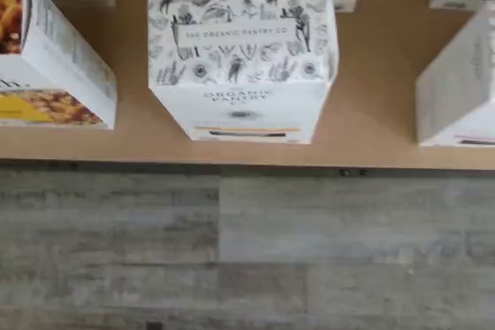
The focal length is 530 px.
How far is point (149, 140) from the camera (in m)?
0.54
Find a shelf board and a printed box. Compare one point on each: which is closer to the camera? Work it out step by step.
Shelf board: at (393, 35), depth ≈ 52.3 cm
Printed box: at (244, 66), depth ≈ 34.5 cm
Comparison: 34.5 < 52.3
Answer: printed box
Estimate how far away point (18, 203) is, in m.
0.62
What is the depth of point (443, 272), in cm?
56.6
